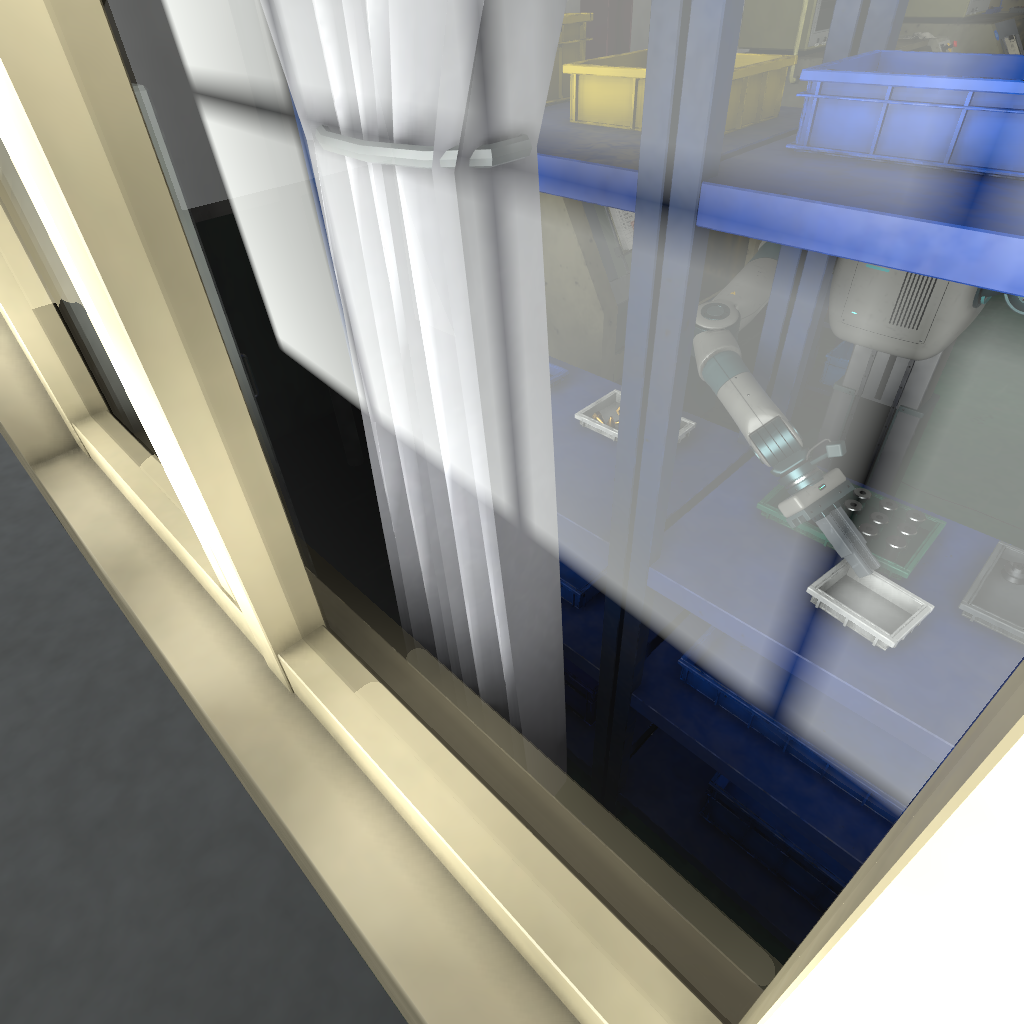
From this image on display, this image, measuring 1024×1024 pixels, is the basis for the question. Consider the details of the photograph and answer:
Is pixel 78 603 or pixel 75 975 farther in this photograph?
pixel 78 603

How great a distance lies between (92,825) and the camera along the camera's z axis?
489.2 centimetres

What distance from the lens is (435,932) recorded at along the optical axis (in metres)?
0.683

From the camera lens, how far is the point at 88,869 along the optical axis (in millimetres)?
4649

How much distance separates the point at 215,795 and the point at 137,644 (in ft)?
6.572

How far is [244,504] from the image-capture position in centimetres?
72.1

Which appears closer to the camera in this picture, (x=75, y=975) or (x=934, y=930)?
(x=934, y=930)

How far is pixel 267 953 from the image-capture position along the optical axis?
420.0 centimetres

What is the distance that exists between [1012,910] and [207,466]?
27.17 inches

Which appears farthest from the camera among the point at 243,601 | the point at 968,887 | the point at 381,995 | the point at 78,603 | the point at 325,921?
the point at 78,603

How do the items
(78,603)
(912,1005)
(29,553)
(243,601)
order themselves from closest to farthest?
1. (912,1005)
2. (243,601)
3. (78,603)
4. (29,553)

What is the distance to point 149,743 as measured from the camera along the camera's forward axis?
540.1 centimetres

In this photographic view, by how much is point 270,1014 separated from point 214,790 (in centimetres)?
167.0

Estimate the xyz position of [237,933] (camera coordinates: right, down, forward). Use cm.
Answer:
(-184.5, 283.2, 429.6)

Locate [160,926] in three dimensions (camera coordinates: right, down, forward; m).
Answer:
(-2.390, 2.819, 4.348)

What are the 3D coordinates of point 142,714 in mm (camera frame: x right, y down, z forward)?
(-3248, 1780, 5619)

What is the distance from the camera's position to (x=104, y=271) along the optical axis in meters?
0.528

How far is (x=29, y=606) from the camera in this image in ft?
21.866

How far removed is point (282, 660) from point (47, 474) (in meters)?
0.894

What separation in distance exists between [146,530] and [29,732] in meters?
5.859

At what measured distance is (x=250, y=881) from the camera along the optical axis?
4.540 meters

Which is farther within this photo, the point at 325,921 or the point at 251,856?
the point at 251,856

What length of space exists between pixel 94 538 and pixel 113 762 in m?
5.204
